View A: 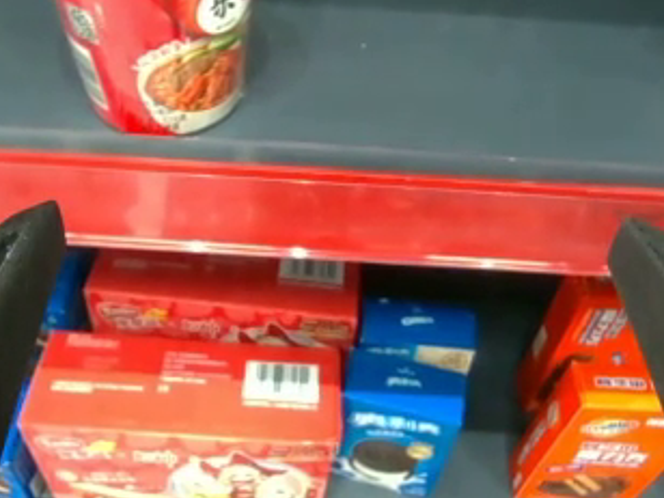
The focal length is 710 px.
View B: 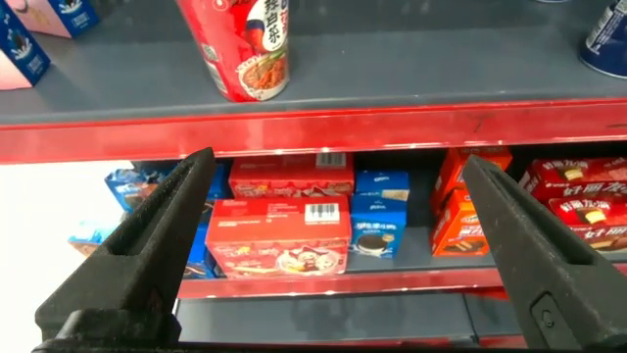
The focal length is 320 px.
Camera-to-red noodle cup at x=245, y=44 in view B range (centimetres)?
I'd estimate 25.7 centimeters.

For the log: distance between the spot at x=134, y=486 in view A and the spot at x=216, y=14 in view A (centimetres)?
Roughly 41.2 centimeters.

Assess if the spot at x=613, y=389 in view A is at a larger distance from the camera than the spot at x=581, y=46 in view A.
yes

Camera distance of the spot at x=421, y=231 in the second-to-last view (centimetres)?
Roughly 27.8 centimeters.

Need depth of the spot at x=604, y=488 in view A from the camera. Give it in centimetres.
It's about 62.8 centimeters away.

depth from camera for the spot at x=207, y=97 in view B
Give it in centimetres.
31.0 centimeters from the camera.

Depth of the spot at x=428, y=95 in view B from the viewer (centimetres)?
Approximately 30.0 centimeters.

